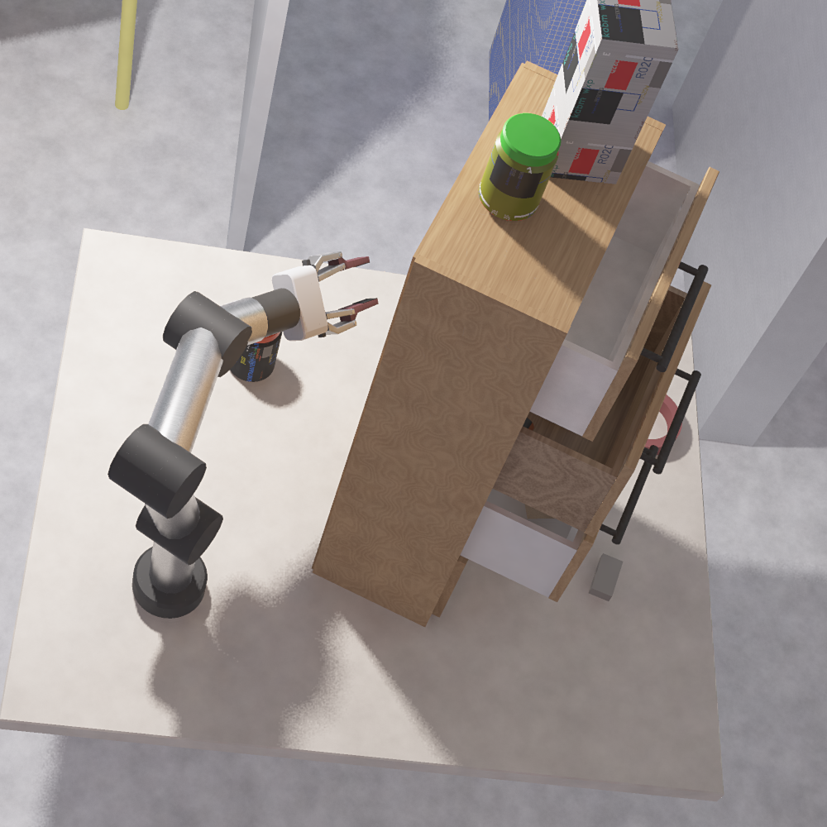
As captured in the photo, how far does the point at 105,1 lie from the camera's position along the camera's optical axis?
3565 mm

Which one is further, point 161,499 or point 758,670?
point 758,670

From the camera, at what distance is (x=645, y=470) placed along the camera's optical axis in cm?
205.6

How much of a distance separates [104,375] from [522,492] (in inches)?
26.94

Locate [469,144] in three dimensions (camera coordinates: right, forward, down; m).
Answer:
(0.118, 3.555, -0.568)

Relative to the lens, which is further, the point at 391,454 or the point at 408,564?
the point at 408,564

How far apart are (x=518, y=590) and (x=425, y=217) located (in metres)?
1.355

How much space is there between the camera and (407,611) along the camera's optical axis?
2164 millimetres

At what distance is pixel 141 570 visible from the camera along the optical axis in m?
2.102

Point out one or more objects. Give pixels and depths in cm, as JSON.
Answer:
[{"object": "box", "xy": [609, 85], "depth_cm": 160.0}, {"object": "jar", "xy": [519, 167], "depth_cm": 160.3}]

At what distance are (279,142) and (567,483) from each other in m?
1.795

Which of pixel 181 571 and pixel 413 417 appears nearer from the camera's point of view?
pixel 413 417

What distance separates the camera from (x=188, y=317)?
1916mm

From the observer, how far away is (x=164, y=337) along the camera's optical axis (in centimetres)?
193.2

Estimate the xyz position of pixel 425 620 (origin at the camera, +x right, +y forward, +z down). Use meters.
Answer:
(0.015, 2.163, 0.266)

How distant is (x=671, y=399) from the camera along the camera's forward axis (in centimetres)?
241.7

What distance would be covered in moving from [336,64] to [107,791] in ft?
5.445

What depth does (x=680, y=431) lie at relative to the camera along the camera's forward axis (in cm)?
239.0
